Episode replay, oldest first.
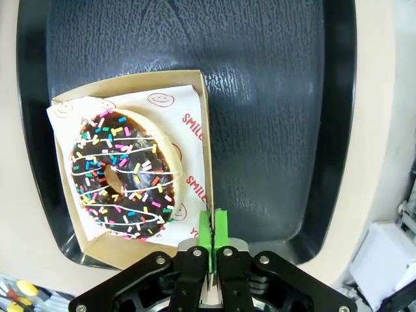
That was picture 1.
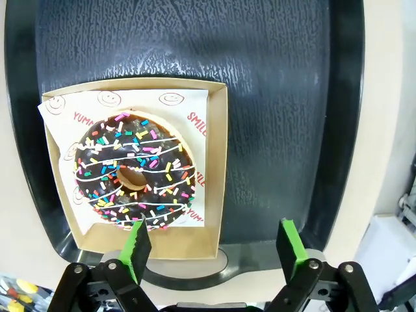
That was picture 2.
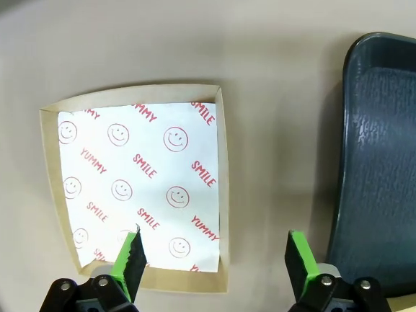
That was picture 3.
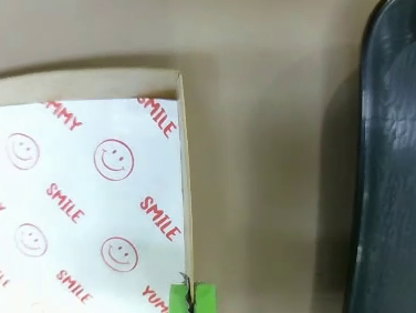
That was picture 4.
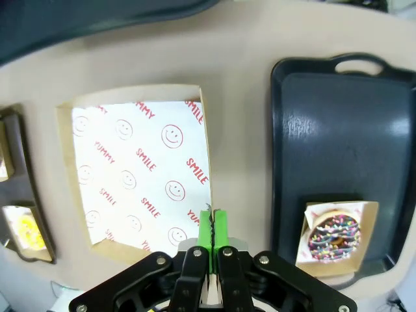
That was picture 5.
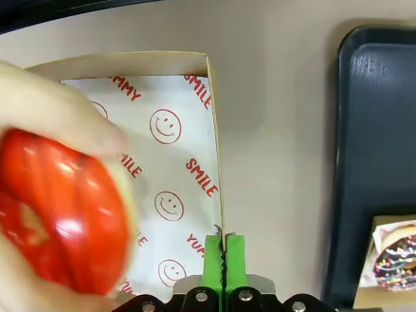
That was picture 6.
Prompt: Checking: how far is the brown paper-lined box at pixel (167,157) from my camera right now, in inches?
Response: 6.6

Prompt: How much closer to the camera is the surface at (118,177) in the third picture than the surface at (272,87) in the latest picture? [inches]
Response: 5.6

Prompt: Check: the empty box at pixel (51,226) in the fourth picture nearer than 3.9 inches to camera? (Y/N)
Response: N

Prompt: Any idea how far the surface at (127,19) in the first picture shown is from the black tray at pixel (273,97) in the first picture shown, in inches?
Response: 5.4

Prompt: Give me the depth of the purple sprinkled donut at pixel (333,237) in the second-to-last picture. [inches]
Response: 12.6

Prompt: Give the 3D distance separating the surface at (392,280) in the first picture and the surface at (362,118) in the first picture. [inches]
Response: 59.5

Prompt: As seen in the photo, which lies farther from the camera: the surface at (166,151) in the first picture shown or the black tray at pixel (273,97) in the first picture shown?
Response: black tray at pixel (273,97) in the first picture shown

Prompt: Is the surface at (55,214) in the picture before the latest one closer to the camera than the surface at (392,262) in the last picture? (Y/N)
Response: N

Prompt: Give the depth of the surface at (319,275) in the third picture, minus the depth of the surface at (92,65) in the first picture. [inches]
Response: -3.1

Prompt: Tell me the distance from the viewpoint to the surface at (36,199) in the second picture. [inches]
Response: 7.0

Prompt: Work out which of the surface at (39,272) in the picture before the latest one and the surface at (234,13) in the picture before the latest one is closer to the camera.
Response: surface at (234,13) in the picture before the latest one

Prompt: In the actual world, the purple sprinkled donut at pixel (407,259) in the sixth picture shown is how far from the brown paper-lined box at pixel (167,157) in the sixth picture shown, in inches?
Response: 13.2

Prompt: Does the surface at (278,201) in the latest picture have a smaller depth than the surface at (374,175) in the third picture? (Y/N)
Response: N

